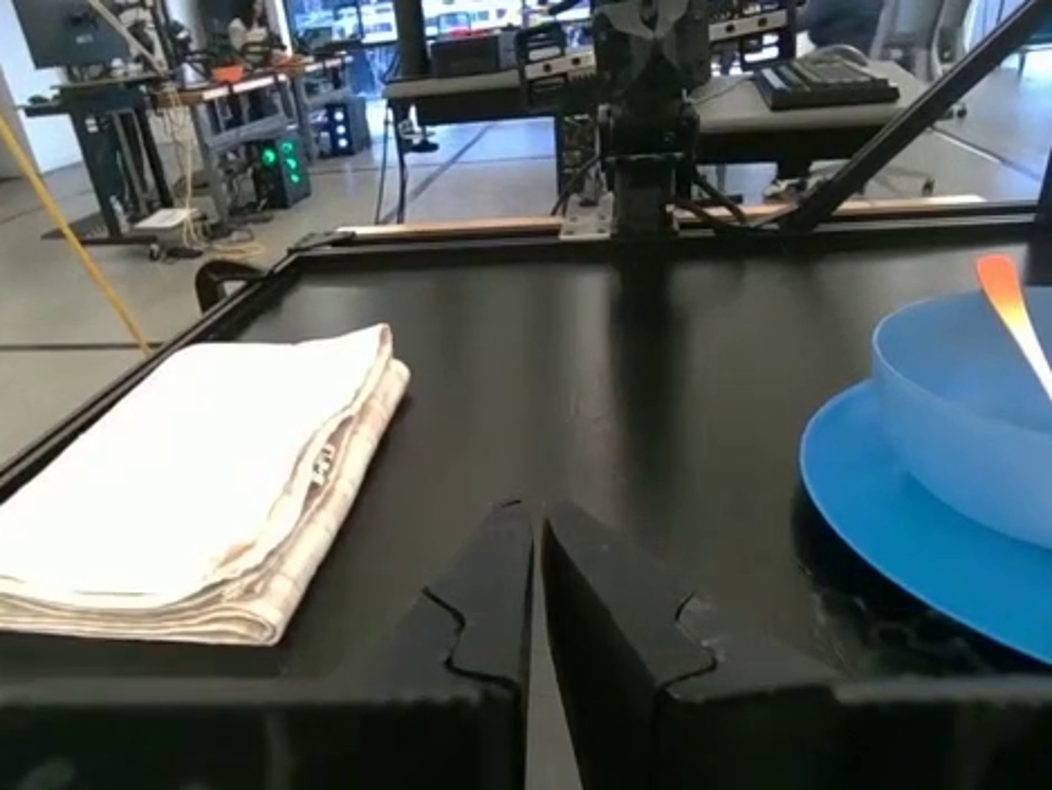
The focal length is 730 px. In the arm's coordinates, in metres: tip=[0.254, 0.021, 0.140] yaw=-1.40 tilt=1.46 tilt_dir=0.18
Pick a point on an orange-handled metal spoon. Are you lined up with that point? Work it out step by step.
Orange-handled metal spoon: pixel (997, 272)
Spot straight below the gripper: below the picture
Offset right in the picture ≈ 0.257 m
Offset up in the picture ≈ 0.279 m
Picture right, in the arm's axes = (cos(yaw), sin(yaw)) = (cos(-1.40), sin(-1.40)) = (0.170, -0.985)
Picture up, in the arm's axes = (-sin(yaw), cos(yaw)) = (0.985, 0.170)
Move = offset right × picture right + offset up × picture up = 0.257 × (0.170, -0.985) + 0.279 × (0.985, 0.170) = (0.319, -0.206) m
Target = tip + move = (0.254, 0.021) + (0.319, -0.206) = (0.573, -0.185) m
Distance to move = √(0.319² + (-0.206)²) = 0.380 m
Lined up (within 0.02 m)? 0.380 ≥ 0.02, so no
